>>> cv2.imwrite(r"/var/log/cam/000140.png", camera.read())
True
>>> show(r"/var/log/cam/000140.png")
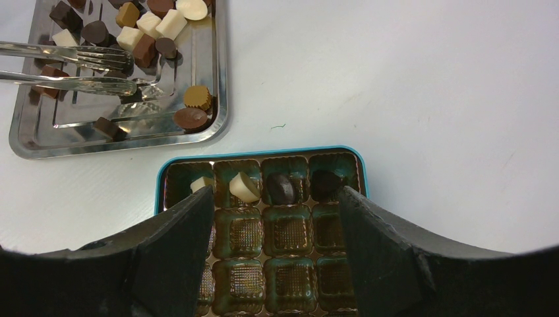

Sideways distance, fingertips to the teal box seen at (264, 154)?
Left: 11 mm
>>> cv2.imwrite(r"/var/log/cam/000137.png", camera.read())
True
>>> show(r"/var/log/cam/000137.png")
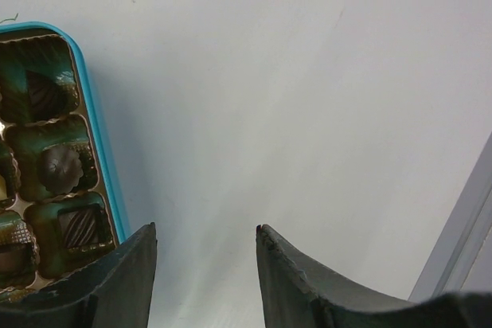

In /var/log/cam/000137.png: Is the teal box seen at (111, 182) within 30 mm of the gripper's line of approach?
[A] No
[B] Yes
A
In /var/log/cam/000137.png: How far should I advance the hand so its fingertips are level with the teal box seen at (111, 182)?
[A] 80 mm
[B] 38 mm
B
